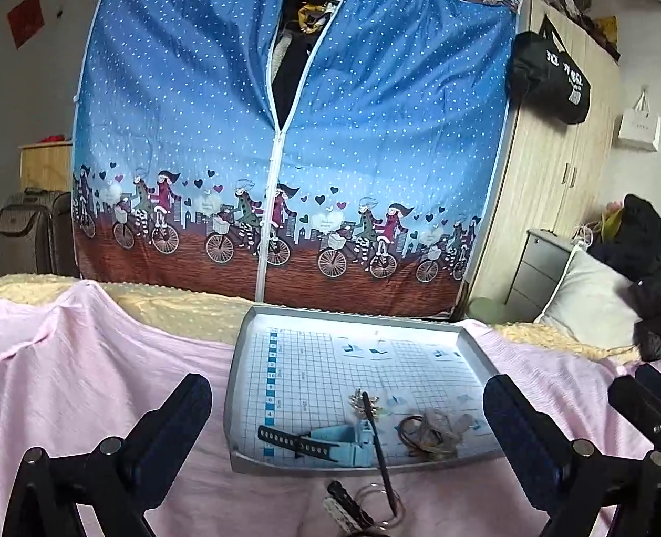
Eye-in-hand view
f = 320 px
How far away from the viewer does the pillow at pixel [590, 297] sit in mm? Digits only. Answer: 708
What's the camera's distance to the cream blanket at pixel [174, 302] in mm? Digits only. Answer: 462
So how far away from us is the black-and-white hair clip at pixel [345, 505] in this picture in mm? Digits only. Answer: 234
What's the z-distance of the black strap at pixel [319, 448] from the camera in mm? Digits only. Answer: 257
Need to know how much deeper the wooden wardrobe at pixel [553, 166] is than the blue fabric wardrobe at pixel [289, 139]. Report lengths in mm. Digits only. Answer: 179
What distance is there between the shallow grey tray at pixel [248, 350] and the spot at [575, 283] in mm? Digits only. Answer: 921
